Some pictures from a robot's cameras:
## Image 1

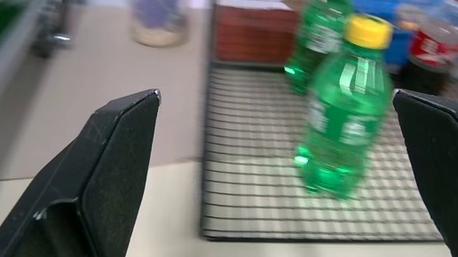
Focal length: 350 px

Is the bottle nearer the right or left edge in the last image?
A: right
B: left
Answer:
A
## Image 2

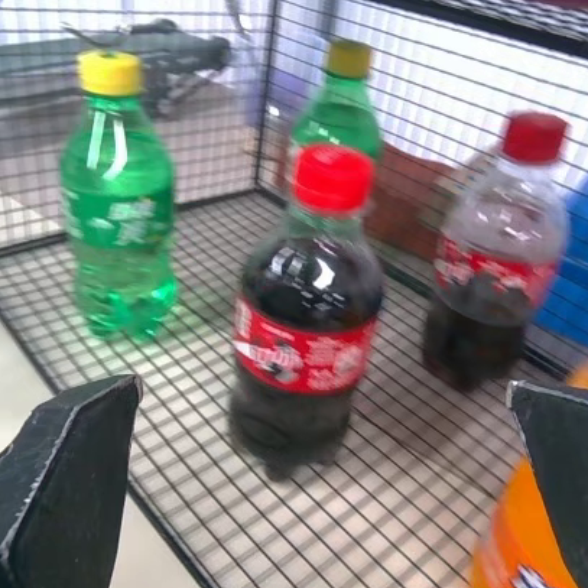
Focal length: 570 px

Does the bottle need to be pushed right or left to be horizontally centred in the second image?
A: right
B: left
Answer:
A
